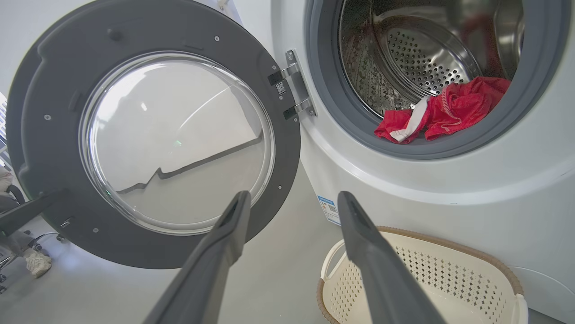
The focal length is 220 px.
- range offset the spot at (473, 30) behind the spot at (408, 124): 69 mm
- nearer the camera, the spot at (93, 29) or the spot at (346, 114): the spot at (93, 29)
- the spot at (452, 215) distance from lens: 345 mm
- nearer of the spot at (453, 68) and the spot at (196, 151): the spot at (196, 151)
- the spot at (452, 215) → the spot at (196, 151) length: 436 mm
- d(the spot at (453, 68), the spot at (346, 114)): 324 mm
